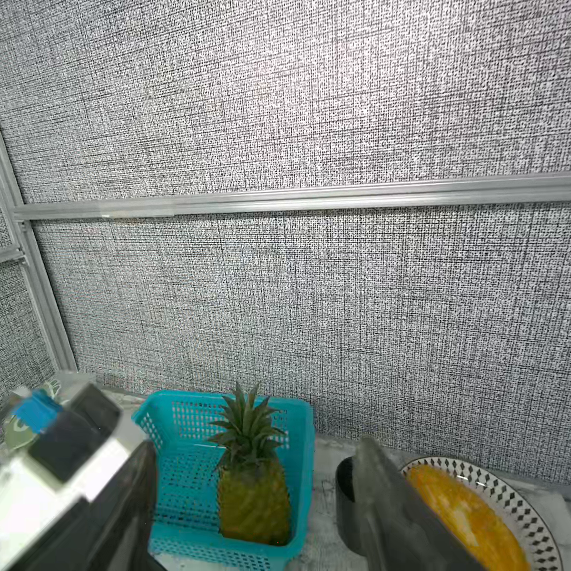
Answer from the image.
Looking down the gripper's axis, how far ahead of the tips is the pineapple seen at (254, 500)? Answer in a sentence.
The approach depth from the fingertips to the pineapple seen at (254, 500) is about 7.9 in.

